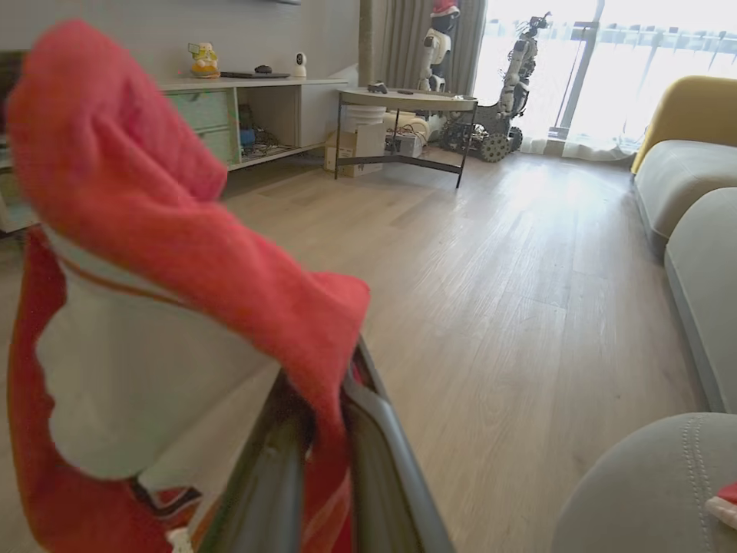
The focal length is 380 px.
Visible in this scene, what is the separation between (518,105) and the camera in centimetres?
306.8

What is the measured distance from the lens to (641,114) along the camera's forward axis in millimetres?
3188

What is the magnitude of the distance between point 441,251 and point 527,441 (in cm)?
84.4

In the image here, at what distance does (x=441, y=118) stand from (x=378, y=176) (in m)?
1.338

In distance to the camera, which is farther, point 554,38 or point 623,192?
point 554,38

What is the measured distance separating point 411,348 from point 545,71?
3.338 meters

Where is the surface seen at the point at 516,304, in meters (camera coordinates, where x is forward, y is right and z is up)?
(1.212, 0.441, -0.086)

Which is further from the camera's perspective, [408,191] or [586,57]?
[586,57]

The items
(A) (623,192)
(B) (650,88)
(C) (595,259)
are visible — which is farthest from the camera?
(B) (650,88)

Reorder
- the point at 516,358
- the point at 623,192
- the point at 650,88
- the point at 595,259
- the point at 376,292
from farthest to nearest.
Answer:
the point at 650,88 → the point at 623,192 → the point at 595,259 → the point at 376,292 → the point at 516,358

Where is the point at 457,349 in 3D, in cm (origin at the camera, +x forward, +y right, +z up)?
(98.8, 21.8, -18.4)

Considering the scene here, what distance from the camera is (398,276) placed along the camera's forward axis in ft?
4.260

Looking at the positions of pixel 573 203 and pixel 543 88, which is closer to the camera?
pixel 573 203

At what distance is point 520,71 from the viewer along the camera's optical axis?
291.5cm

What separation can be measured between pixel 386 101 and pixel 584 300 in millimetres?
1410

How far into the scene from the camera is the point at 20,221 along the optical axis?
1.075 meters

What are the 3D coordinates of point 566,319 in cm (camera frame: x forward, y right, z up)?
(115.9, 55.9, -12.5)

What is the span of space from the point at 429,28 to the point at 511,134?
1.074m

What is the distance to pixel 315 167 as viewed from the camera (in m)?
2.536

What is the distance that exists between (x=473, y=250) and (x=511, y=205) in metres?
0.715

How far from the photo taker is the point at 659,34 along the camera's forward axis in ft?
9.697

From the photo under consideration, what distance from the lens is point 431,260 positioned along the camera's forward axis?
1430 mm

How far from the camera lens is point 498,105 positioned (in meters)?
3.005
